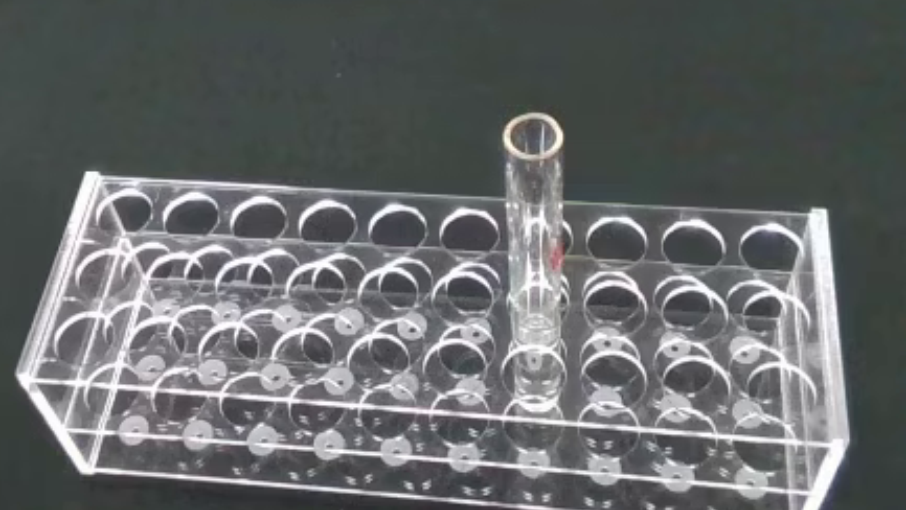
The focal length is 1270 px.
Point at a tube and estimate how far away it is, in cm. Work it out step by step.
Pixel: (536, 243)
Edges: (508, 266), (560, 266)
Size in pixels = 560 − 508 = 52 px
Actual size ≈ 1.6 cm
Depth = focal length × actual size / size in pixels = 1270 × 1.6 / 52 = 39.1 cm
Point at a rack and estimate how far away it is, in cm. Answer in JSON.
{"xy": [425, 358], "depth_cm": 44.5}
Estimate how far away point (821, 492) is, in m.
0.39
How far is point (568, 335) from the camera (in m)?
0.42
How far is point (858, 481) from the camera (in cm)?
43.2
